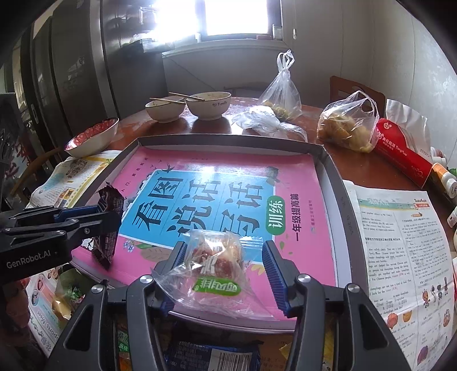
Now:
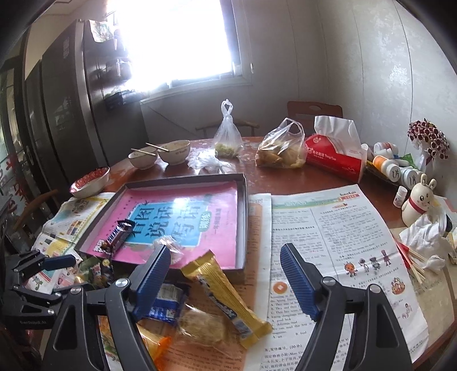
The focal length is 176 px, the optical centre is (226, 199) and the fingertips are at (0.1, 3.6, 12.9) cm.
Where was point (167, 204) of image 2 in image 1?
[205, 175]
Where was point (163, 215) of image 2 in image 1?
[199, 193]
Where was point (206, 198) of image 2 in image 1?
[269, 173]
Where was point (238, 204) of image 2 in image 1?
[322, 191]
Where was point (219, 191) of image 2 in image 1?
[287, 165]
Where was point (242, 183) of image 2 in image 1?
[320, 160]
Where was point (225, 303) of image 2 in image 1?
out of view
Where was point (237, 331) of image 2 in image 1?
out of view
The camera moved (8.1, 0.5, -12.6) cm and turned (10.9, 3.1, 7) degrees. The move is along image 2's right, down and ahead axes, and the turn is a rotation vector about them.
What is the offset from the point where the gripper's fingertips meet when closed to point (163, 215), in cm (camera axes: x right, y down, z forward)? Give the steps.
In image 1: (199, 193)
Lens distortion: too large to triangulate
Estimated depth ≈ 32.3 cm
Right of the camera ≈ -12.2 cm
Down from the camera ≈ 2.9 cm
Offset = (right, down, depth) - fingertips = (-12.2, 2.9, 32.3) - (0.1, 3.6, 12.9) = (-12.3, -0.7, 19.4) cm
Between the fingers? no
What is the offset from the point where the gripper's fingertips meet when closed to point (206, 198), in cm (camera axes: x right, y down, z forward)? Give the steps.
In image 1: (269, 173)
Lens distortion: small
Corrected for the turn = (269, 173) rotated by (-10.9, -3.1, -7) degrees = (257, 202)
Parallax in x = 257 - 206 = 51 px
Pixels from centre = 257 - 226 = 31 px
Depth = (focal length * move right - pixels from centre * move ahead) / parallax = (176 * 8.1 - 31 * (-12.6)) / 51 = (1425.6 - (-390.6)) / 51 = 1816.2 / 51 = 35.6 cm
Right of the camera = (x - centre x) * depth / focal length = (206 - 226) * 35.6 / 176 = -4.0 cm
Down from the camera = (y - centre y) * depth / focal length = (198 - 199) * 35.6 / 176 = -0.2 cm
Offset = (right, down, depth) - fingertips = (-4.0, -0.2, 35.6) - (0.1, 3.6, 12.9) = (-4.1, -3.8, 22.7) cm
Between the fingers? no
